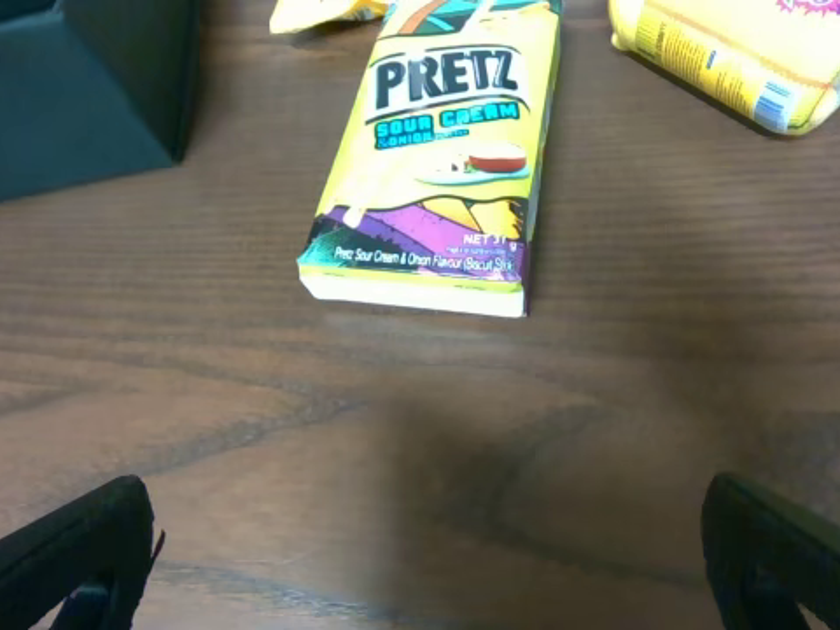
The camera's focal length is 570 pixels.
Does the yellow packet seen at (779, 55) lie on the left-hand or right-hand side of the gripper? Looks like right.
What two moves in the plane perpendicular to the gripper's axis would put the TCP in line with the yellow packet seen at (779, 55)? Go 12.4 centimeters to the right and 7.1 centimeters up.
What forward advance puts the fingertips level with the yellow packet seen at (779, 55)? 14.3 centimeters along the approach axis.
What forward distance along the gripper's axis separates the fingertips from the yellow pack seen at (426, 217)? Estimated 11.3 centimeters.
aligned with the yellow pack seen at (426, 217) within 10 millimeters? Nope
